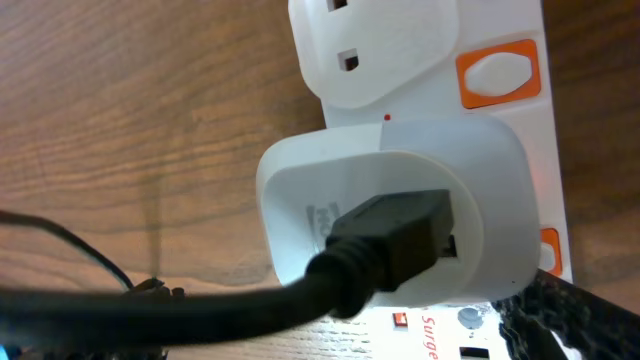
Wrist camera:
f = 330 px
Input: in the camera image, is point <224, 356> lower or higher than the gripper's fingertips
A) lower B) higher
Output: A
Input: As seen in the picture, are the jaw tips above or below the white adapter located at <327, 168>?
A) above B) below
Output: B
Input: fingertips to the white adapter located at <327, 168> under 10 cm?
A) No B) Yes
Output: B
